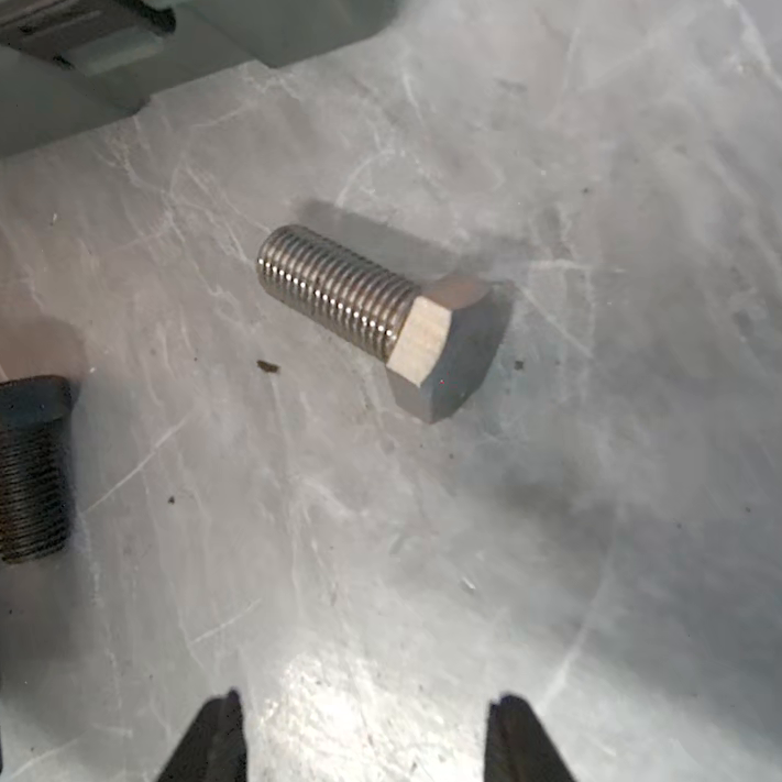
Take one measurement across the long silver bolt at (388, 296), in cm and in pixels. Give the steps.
Real span ≈ 4.5 cm
Edge pixels: (313, 232), (483, 377)
Span in pixels = √((483 - 313)² + (377 - 232)²) = 223 px
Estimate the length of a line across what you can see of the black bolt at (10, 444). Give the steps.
Real span ≈ 4.1 cm
Edge pixels: (10, 381), (10, 561)
Span in pixels = 561 - 381 = 180 px
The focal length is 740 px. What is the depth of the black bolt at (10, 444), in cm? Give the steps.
Depth = focal length · real span / span in pixels = 740 · 4.1 / 180 = 16.9 cm
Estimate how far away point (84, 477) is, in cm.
18.7
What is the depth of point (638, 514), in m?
0.134
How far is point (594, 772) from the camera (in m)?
0.134
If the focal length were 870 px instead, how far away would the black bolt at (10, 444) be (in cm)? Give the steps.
Depth = focal length · real span / span in pixels = 870 · 4.1 / 180 = 19.8 cm
